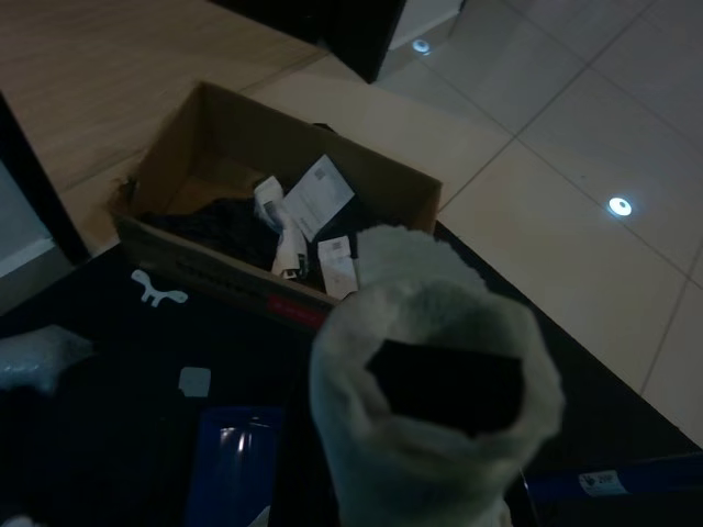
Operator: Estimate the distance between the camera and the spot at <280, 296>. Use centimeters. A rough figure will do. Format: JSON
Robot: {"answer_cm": 57}
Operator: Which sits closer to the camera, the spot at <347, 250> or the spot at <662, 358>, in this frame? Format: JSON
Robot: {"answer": "spot at <347, 250>"}
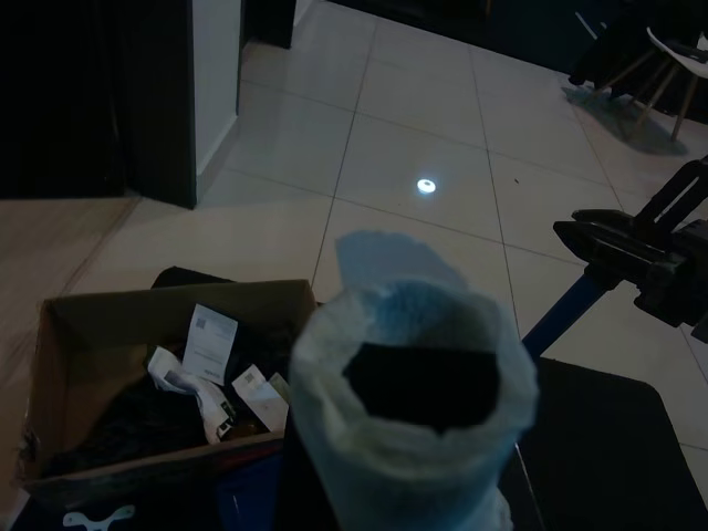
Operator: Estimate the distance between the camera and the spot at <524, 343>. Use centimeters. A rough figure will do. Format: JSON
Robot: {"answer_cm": 40}
